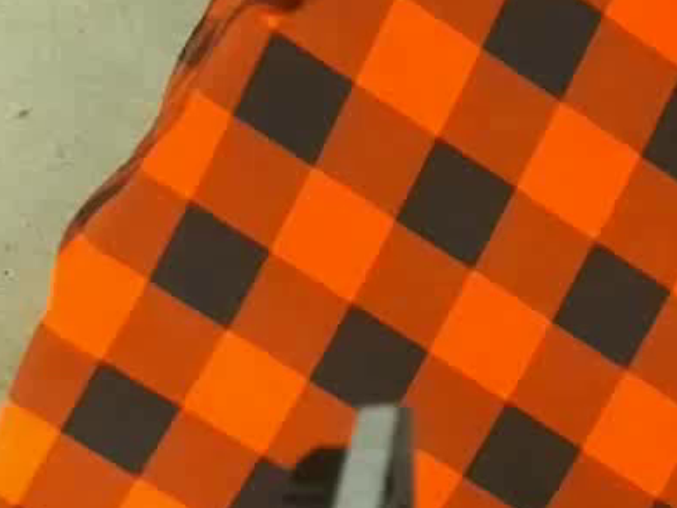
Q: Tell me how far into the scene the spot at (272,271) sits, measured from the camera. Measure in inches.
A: 22.1 in
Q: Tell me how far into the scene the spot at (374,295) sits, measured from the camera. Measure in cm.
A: 55.7 cm
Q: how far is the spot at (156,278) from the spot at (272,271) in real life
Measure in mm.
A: 51 mm
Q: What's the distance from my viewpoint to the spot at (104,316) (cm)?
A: 57.7 cm
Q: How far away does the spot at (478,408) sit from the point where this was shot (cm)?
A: 55.8 cm
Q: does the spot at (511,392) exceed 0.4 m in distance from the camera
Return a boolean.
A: True
